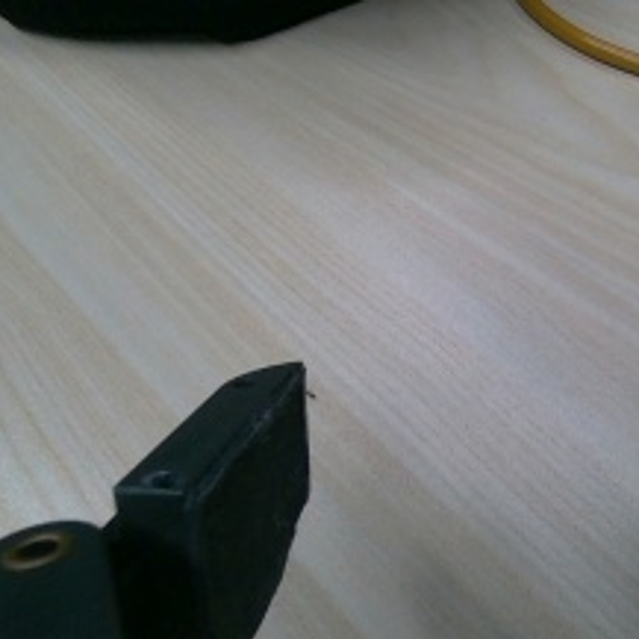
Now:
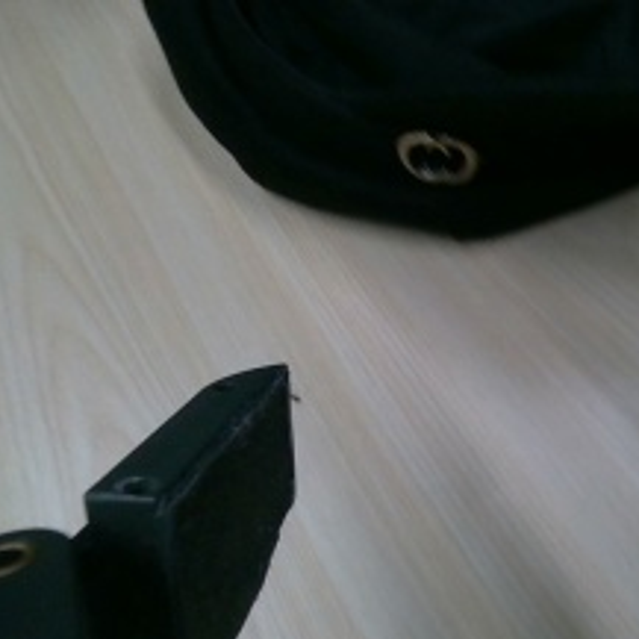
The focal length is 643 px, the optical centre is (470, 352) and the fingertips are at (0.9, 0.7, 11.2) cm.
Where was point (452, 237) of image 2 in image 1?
[219, 42]
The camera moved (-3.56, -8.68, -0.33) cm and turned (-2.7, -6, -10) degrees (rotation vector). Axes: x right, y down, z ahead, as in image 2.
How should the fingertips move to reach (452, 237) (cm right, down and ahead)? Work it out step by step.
In image 1: (219, 42)
Lens distortion: small
With the camera's turn undone = (219, 42) rotated by (2.7, 6, 10) degrees = (347, -19)
Shift in y = -19 - 237 = -256 px
Pixels from centre = -19 - 352 = -371 px
Depth = (focal length × move down - pixels from centre × move ahead) / shift = (643 × (-8.68) - (-371) × (-0.33)) / (-256) = (-5581.24 - 122.43) / (-256) = -5703.67 / (-256) = 22.3 cm
Right of the camera = (x - centre x) × depth / focal length = (452 - 470) × 22.3 / 643 = -0.6 cm
Down from the camera = (y - centre y) × depth / focal length = (237 - 352) × 22.3 / 643 = -4.0 cm
From the fingertips = (right, down, depth) - fingertips = (-0.6, -4.0, 22.3) - (0.9, 0.7, 11.2) = (-1.5, -4.7, 11.1) cm
If I closed now, would that point be between the fingertips? no
